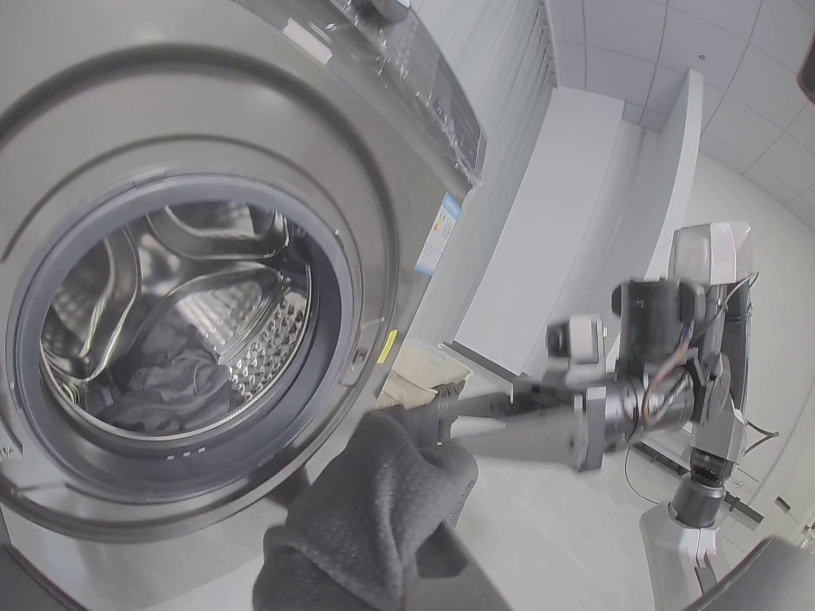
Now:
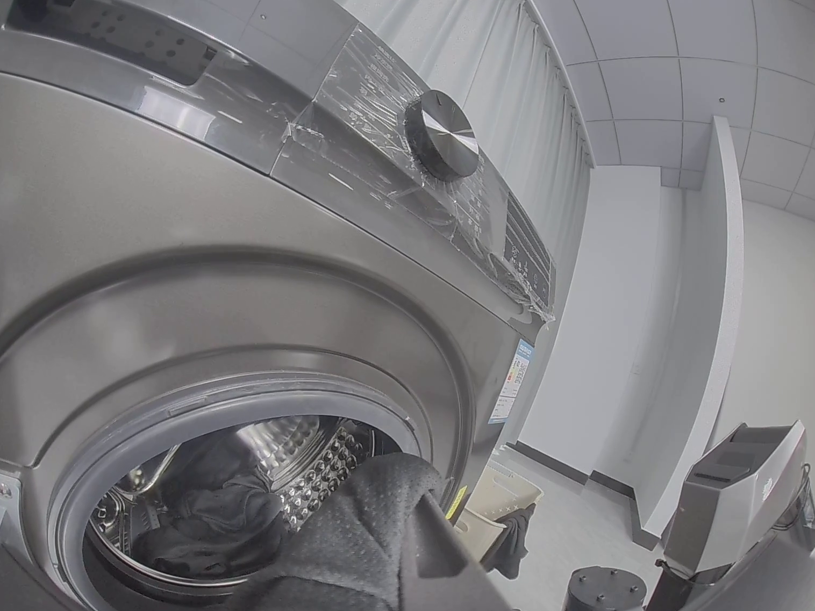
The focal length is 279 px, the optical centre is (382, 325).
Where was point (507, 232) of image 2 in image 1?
[435, 87]
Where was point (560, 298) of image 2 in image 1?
[504, 208]
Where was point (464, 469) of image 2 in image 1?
[393, 305]
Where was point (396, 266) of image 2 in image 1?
[330, 85]
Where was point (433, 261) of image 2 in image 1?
[363, 89]
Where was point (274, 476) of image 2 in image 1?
[221, 351]
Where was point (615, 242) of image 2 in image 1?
[565, 162]
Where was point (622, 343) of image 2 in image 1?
[558, 257]
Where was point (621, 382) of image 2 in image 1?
[553, 293]
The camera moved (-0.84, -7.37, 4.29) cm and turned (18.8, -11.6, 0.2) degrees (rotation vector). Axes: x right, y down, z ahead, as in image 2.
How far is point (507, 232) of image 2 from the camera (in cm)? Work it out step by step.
Same point in image 1: (435, 87)
Lens distortion: too large to triangulate
Depth by eye: about 23.1 cm
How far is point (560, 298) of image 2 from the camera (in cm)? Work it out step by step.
Same point in image 1: (504, 208)
Lens distortion: too large to triangulate
Depth by eye: about 206.0 cm
